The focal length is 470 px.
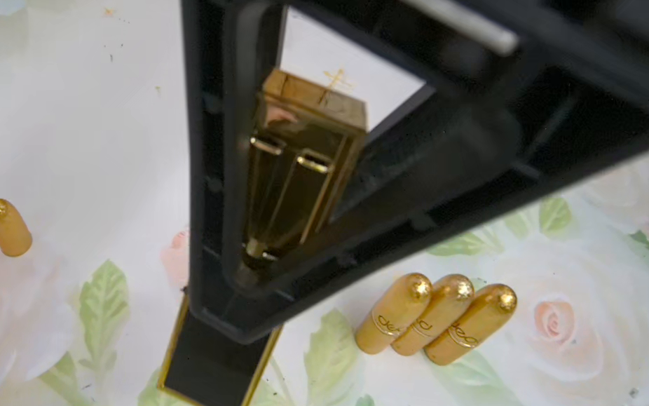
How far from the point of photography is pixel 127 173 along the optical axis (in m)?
0.31

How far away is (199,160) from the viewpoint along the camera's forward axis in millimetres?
75

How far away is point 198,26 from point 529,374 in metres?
0.30

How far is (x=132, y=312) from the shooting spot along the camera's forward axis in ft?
0.86

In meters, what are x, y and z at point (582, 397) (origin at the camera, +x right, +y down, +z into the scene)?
(0.142, 0.104, 0.311)

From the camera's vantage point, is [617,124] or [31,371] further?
[31,371]

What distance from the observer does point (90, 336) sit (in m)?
0.25

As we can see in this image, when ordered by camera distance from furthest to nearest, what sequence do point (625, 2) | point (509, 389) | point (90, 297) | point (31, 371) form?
point (509, 389), point (90, 297), point (31, 371), point (625, 2)

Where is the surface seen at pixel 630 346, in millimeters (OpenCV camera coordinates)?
(180, 82, 338)

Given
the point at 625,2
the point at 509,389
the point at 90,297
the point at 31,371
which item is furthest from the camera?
the point at 509,389

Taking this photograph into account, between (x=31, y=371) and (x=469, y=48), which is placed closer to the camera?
(x=469, y=48)

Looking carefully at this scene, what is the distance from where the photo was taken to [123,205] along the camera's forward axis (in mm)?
299

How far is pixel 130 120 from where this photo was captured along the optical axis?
339 millimetres

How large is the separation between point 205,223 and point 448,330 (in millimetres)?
215

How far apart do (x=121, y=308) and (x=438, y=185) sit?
243 millimetres

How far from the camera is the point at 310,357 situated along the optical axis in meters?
0.28

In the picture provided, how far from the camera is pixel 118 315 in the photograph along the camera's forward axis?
260 millimetres

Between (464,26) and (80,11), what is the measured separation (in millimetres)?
434

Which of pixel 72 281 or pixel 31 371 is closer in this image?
pixel 31 371

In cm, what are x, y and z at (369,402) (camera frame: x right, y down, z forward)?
(2.2, 10.3, 27.5)

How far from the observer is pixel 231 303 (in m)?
0.09

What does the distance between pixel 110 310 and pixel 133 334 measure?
0.02 meters

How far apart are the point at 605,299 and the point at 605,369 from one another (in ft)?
0.15
